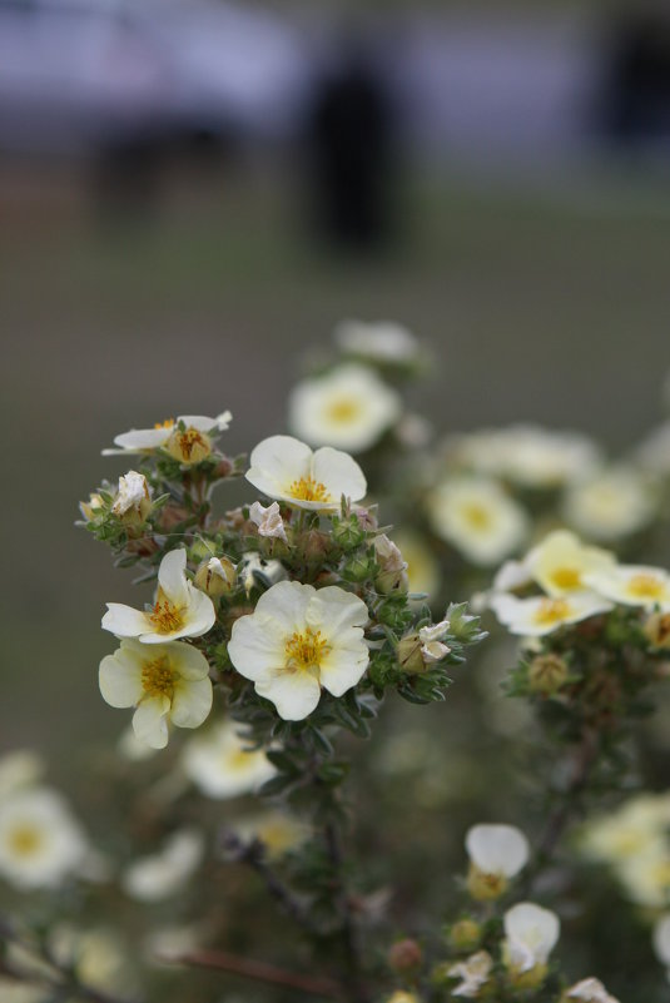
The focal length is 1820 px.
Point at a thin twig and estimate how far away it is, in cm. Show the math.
Location: (263, 973)
Opposite edges: (165, 959), (346, 993)
Apparent span = √((346 - 165)² + (993 - 959)²) = 184 px
Physical span ≈ 5.0 cm
Depth = focal length · physical span / apparent span = 1820 · 5.0 / 184 = 49.5 cm
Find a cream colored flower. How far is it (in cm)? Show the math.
Location: (301, 645)
Opposite edges: (243, 675), (366, 610)
Apparent span = √((366 - 243)² + (675 - 610)²) = 139 px
Physical span ≈ 3.1 cm
Depth = focal length · physical span / apparent span = 1820 · 3.1 / 139 = 40.6 cm
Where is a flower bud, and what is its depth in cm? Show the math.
Location: (390, 566)
Opposite edges: (382, 534), (395, 591)
Apparent span = √((395 - 382)² + (591 - 534)²) = 58 px
Physical span ≈ 1.3 cm
Depth = focal length · physical span / apparent span = 1820 · 1.3 / 58 = 40.8 cm
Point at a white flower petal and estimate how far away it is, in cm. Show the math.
Location: (291, 694)
Opposite edges: (256, 684), (318, 700)
Apparent span = √((318 - 256)² + (700 - 684)²) = 64 px
Physical span ≈ 1.4 cm
Depth = focal length · physical span / apparent span = 1820 · 1.4 / 64 = 39.8 cm
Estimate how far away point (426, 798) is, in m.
0.69
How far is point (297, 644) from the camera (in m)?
0.41
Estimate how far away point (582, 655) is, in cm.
47.8
